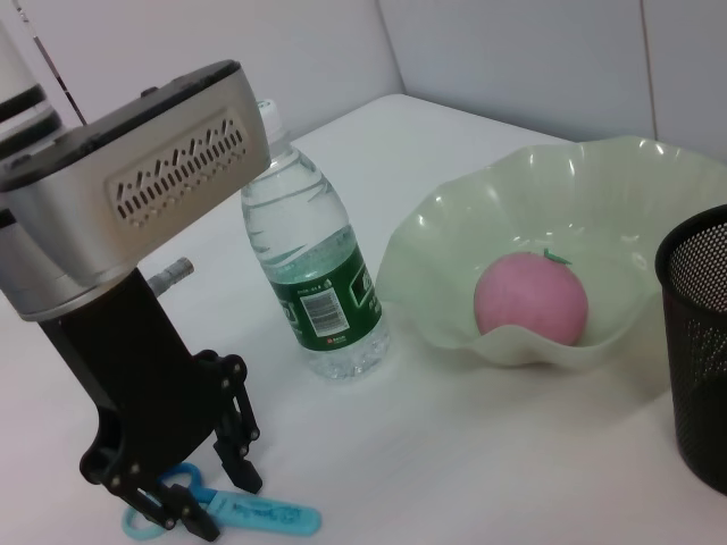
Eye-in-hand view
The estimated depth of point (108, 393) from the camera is 29.6 cm.
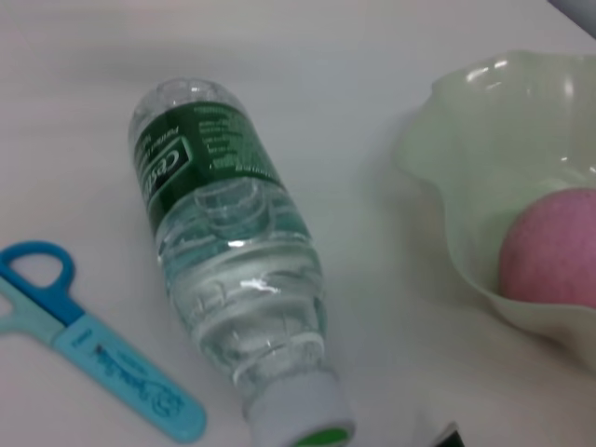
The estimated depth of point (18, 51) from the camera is 38.0 cm.
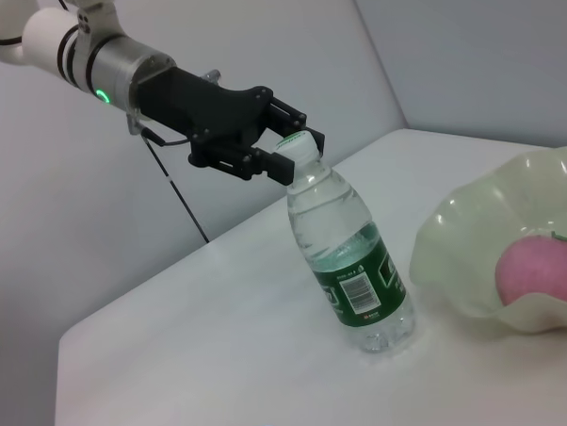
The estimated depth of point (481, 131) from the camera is 74.3 cm.
